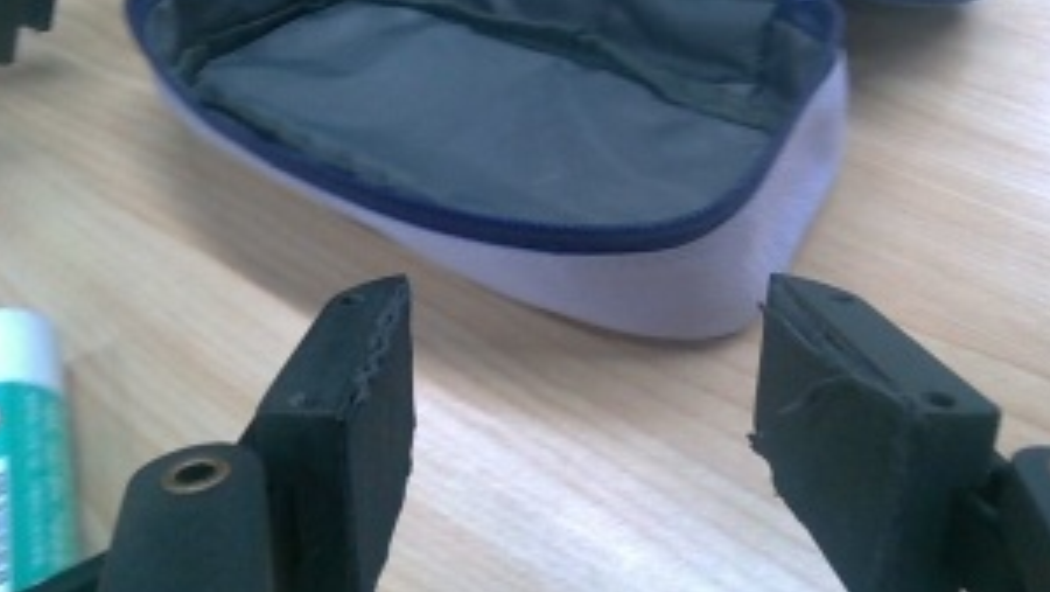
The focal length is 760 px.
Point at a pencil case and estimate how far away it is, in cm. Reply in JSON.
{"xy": [526, 68], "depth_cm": 25.6}
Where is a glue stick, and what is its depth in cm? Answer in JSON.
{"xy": [8, 506], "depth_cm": 15.0}
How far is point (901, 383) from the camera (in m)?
0.07
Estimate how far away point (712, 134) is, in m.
0.22
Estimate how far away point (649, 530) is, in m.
0.15
